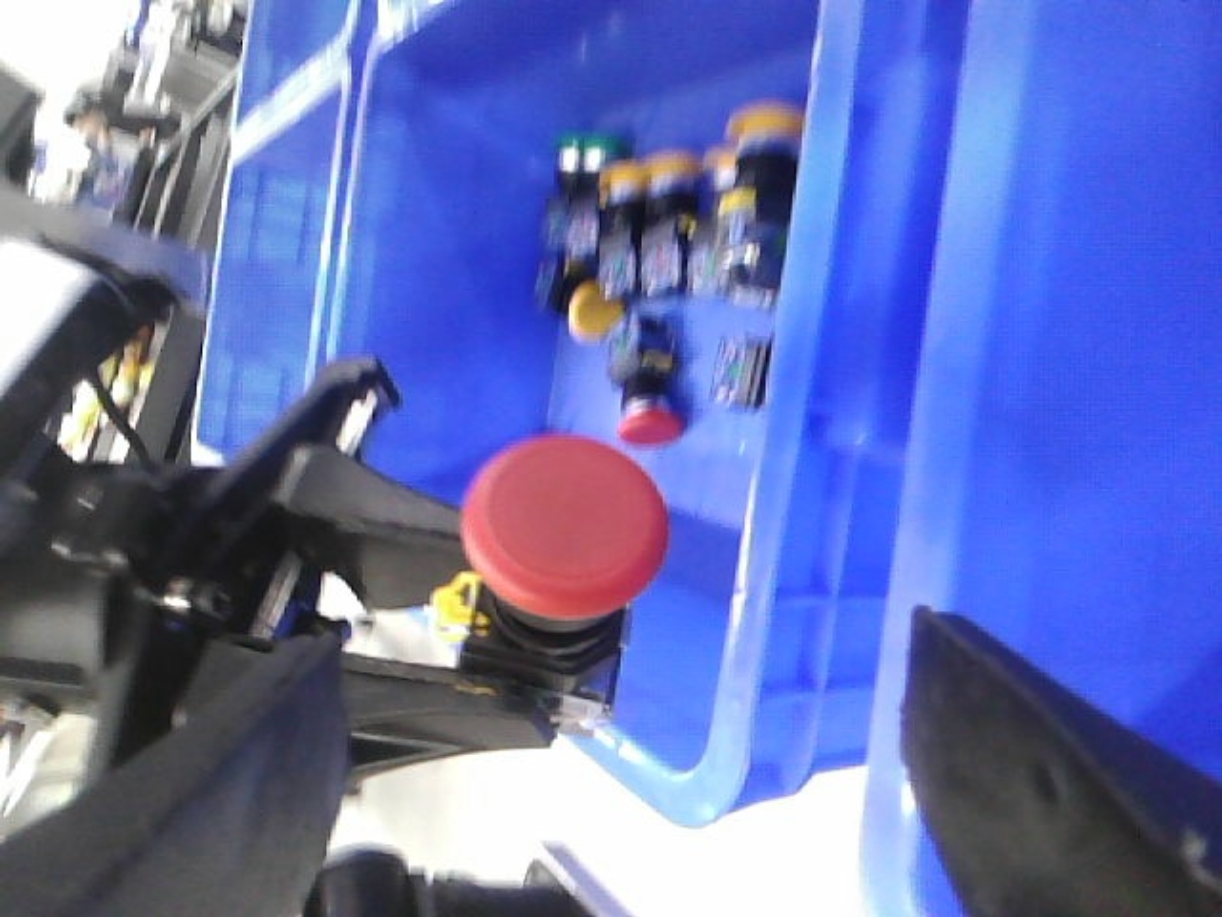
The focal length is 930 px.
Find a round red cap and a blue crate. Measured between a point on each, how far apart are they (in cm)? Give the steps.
Round red cap: pixel (566, 530), depth ~ 16.4 cm
Blue crate: pixel (753, 654), depth ~ 24.1 cm
Gap across the image ~ 5.9 cm
Depth gap = 24.1 - 16.4 = 7.7 cm
Straight-line distance = sqrt(gap across the image**2 + depth gap**2) = sqrt(5.9**2 + 7.7**2) = 9.7 cm
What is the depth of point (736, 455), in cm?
48.5
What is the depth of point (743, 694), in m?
0.242
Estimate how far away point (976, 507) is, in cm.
19.2
